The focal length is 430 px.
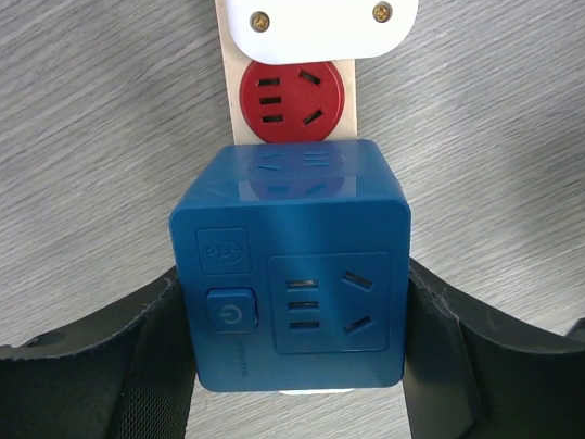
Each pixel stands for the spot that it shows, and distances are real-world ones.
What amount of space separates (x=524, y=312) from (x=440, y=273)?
57 mm

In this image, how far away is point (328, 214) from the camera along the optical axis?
0.101m

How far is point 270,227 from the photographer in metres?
0.104

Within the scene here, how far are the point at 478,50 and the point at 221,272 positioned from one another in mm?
143

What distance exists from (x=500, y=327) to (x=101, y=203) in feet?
0.565

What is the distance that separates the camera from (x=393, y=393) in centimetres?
24.6

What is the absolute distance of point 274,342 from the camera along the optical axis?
0.117 meters

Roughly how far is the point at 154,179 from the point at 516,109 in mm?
164

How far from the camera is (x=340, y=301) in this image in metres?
0.111

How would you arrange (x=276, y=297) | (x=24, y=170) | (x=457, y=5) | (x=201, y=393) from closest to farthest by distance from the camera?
(x=276, y=297), (x=457, y=5), (x=24, y=170), (x=201, y=393)

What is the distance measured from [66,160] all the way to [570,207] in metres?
0.236

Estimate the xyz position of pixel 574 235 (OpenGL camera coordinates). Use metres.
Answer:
(0.144, -0.008, -0.209)

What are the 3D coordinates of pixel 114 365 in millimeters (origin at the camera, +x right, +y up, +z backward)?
(-30, -25, -74)

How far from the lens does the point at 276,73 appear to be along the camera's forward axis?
0.475ft

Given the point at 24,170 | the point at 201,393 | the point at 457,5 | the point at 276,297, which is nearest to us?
the point at 276,297

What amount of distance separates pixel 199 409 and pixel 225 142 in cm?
15.4

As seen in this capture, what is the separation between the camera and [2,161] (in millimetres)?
186

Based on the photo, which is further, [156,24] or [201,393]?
[201,393]

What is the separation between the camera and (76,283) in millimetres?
211

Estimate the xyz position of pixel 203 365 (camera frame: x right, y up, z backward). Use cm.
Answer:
(-2.5, -4.1, -12.2)

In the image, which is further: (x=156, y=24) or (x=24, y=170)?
(x=24, y=170)

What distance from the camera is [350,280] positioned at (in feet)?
0.356

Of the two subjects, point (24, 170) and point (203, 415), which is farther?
point (203, 415)
